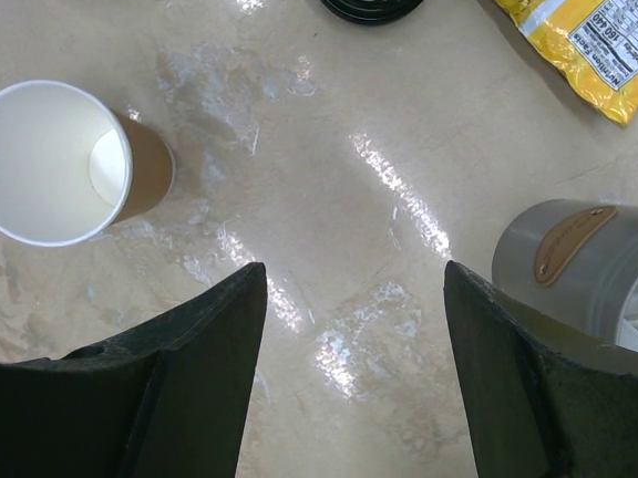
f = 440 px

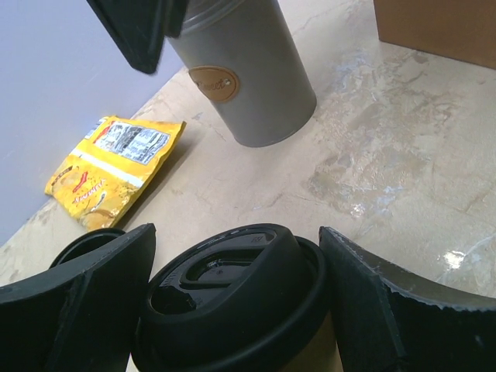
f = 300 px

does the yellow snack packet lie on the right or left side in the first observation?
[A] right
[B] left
A
